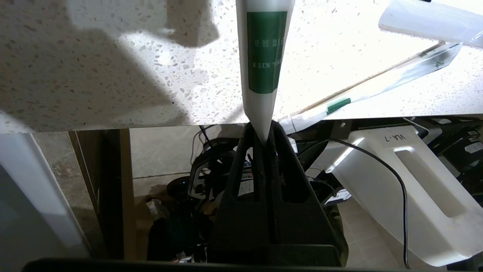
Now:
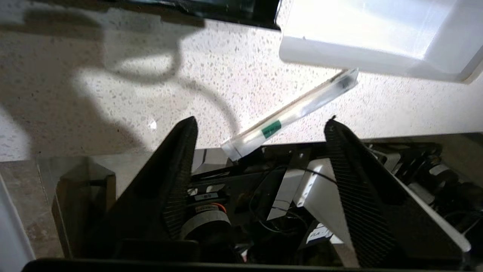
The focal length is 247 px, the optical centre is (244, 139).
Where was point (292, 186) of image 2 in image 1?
[329, 157]
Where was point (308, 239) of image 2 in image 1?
[328, 200]
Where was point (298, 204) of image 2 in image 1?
[327, 171]
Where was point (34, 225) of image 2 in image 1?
[59, 163]
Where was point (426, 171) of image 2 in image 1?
[462, 148]
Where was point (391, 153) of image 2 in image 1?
[433, 128]
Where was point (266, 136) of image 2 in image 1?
[329, 112]
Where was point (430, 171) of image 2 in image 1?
[465, 148]
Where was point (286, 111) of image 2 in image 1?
[360, 87]
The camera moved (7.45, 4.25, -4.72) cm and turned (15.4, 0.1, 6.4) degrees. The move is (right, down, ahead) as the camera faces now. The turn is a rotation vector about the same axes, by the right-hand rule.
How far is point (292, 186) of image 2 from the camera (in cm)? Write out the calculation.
Same point in image 1: (329, 157)
Lens distortion: small
With the camera's turn undone = (329, 157) rotated by (-15.4, -0.1, -6.4) degrees = (338, 216)
Parallax in x = 338 - 292 = 46 px
Pixels from centre = 338 - 244 = 94 px
Depth = (focal length * move right - pixels from centre * move ahead) / parallax = (247 * 7.45 - 94 * (-4.72)) / 46 = (1840.15 - (-443.68)) / 46 = 2283.83 / 46 = 49.6 cm
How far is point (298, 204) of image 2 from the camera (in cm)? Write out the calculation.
Same point in image 1: (327, 171)
Lens distortion: small
With the camera's turn undone = (327, 171) rotated by (-15.4, -0.1, -6.4) degrees = (339, 232)
Parallax in x = 339 - 298 = 41 px
Pixels from centre = 339 - 244 = 95 px
Depth = (focal length * move right - pixels from centre * move ahead) / parallax = (247 * 7.45 - 95 * (-4.72)) / 41 = (1840.15 - (-448.4)) / 41 = 2288.55 / 41 = 55.8 cm
